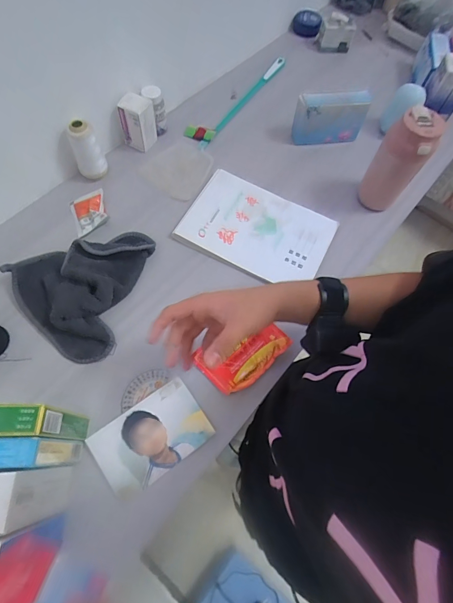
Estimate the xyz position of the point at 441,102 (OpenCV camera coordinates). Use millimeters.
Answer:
(469, -434, 726)

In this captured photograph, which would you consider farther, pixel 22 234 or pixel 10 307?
pixel 22 234

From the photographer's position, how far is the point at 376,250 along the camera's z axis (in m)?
0.70

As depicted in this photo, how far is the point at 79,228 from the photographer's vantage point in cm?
59.6

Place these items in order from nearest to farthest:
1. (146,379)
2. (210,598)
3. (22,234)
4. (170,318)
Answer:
1. (170,318)
2. (146,379)
3. (22,234)
4. (210,598)

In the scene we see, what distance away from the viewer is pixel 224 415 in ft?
1.60

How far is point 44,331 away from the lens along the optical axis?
51.8cm

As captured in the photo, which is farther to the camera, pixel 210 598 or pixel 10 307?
pixel 210 598

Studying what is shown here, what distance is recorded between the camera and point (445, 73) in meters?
0.70

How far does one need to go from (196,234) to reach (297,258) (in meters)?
0.18

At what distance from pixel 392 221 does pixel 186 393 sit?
1.732ft

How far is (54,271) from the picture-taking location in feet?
1.75

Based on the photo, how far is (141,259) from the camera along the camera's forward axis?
56.2 centimetres

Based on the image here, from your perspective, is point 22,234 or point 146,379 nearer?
point 146,379

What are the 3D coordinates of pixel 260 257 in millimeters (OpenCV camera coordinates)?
(60, -78, 591)

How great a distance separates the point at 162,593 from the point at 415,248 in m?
1.84

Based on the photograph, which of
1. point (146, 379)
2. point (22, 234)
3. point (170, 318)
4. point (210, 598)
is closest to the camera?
point (170, 318)

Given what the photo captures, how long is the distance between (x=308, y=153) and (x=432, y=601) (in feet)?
2.42

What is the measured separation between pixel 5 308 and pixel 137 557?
95.4 centimetres

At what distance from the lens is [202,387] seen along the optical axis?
0.49 metres

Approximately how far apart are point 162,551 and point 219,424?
0.88 meters

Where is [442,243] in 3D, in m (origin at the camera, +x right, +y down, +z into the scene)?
(1.145, -0.306, 1.761)

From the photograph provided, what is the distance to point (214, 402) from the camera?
0.49 m
